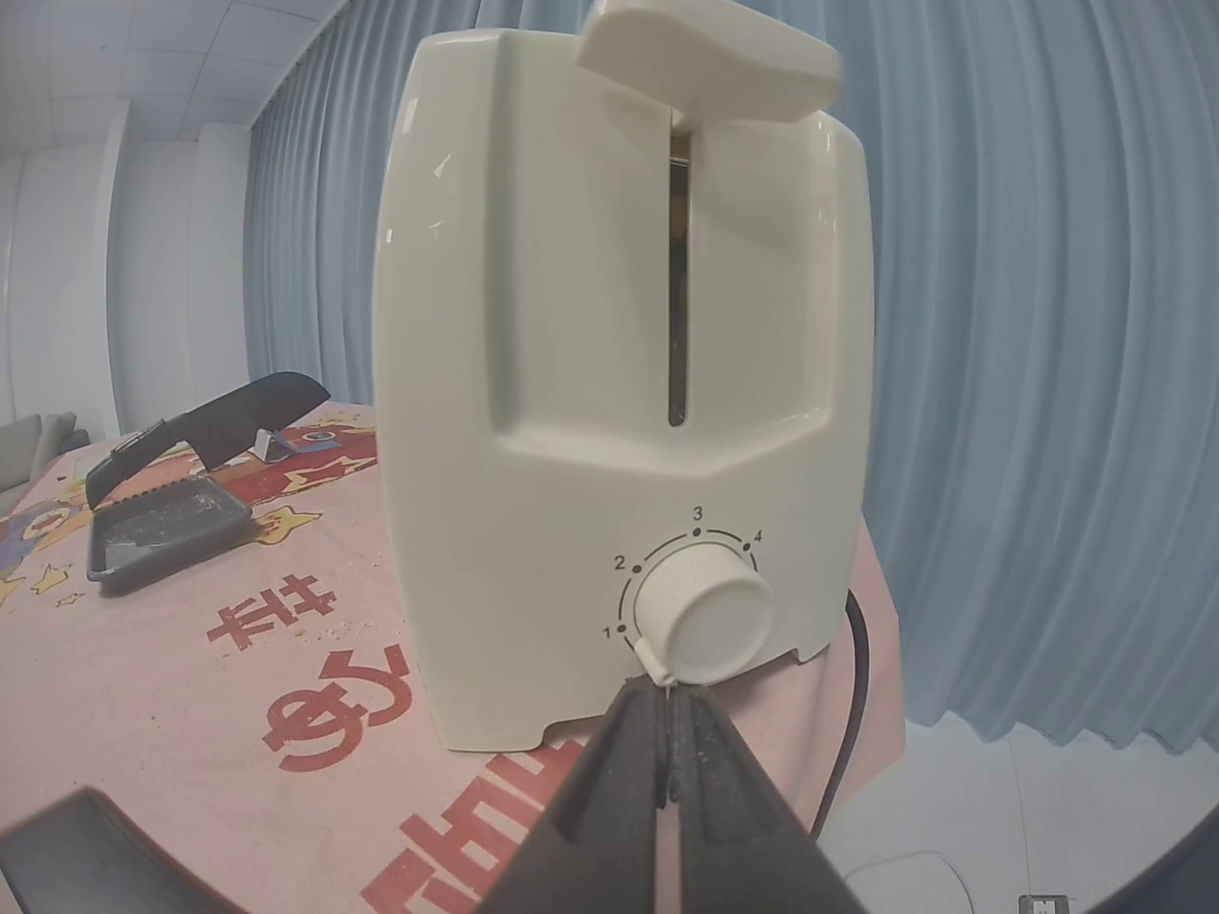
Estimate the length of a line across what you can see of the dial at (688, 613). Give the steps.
Actual size: about 3.0 cm
Edges: (633, 613), (773, 613)
Size in the image = 773 - 633 = 140 px
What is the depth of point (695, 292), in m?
0.083
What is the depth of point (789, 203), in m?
0.087
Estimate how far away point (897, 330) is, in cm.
67.6
